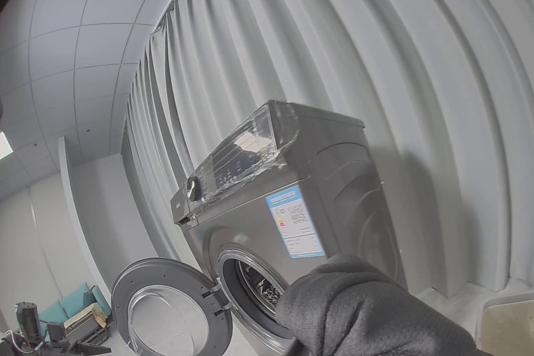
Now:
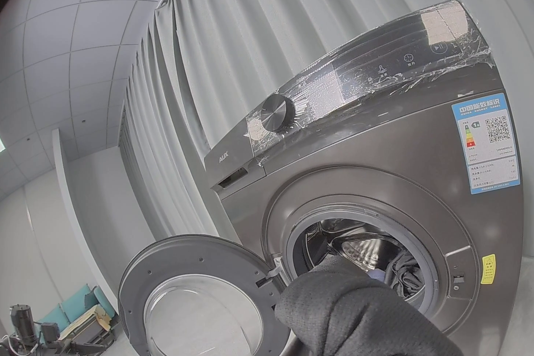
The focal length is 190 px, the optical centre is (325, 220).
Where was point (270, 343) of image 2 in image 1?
[214, 340]
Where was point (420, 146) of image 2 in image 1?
[257, 223]
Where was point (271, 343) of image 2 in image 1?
[216, 341]
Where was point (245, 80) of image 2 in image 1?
[220, 114]
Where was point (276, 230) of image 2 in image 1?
[212, 259]
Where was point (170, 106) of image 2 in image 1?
[162, 130]
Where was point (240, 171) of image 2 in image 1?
[186, 218]
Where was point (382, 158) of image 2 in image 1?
[243, 227]
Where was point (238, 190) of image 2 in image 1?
[188, 229]
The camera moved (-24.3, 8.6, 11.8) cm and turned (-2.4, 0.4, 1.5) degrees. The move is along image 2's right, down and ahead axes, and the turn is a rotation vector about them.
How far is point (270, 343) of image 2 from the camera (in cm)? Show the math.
Match in image 1: (214, 340)
Lens distortion: too large to triangulate
Depth by eye ≈ 45.1 cm
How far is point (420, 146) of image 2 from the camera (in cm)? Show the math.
Match in image 1: (257, 223)
Lens distortion: too large to triangulate
Depth by eye ≈ 21.3 cm
